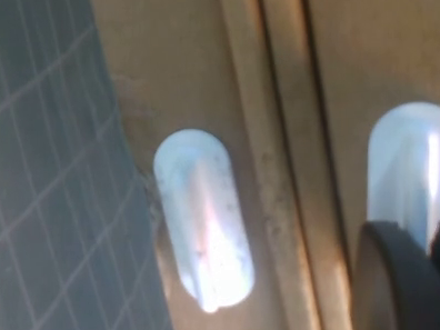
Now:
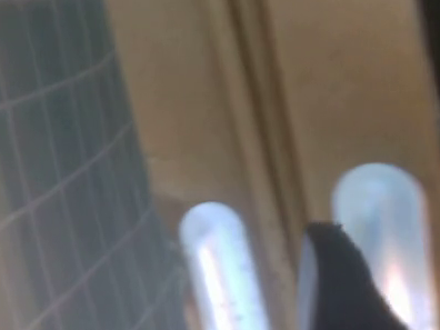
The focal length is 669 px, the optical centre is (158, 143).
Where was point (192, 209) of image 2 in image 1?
[170, 137]
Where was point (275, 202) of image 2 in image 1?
[270, 130]
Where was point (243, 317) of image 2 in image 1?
[226, 262]
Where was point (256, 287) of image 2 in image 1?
[243, 229]
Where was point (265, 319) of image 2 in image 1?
[252, 265]
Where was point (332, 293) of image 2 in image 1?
on the gripper
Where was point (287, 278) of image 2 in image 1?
[280, 218]
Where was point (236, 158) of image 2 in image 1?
[224, 76]
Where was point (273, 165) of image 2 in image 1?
[270, 85]
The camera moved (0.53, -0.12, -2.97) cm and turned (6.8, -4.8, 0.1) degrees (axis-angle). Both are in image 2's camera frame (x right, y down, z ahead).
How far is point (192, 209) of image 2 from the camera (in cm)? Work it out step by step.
In image 1: (170, 137)
Lens distortion: small
Without the rotation = (170, 137) rotated by (-6.8, 4.8, -0.1) degrees = (227, 217)
Parallax in x = 227 - 192 = 35 px
Pixels from centre = 227 - 158 = 69 px
Depth = (focal length · move right - pixels from centre · move ahead) / parallax = (669 · 0.53 - 69 · (-2.97)) / 35 = (354.57 - (-204.93)) / 35 = 559.5 / 35 = 16.0 cm
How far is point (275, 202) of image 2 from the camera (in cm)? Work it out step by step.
In image 1: (270, 130)
Lens distortion: small
Without the rotation = (270, 130) rotated by (-6.8, 4.8, -0.1) degrees = (329, 210)
Parallax in x = 329 - 275 = 54 px
Pixels from centre = 329 - 158 = 171 px
Depth = (focal length · move right - pixels from centre · move ahead) / parallax = (669 · 0.53 - 171 · (-2.97)) / 54 = (354.57 - (-507.87)) / 54 = 862.44 / 54 = 16.0 cm
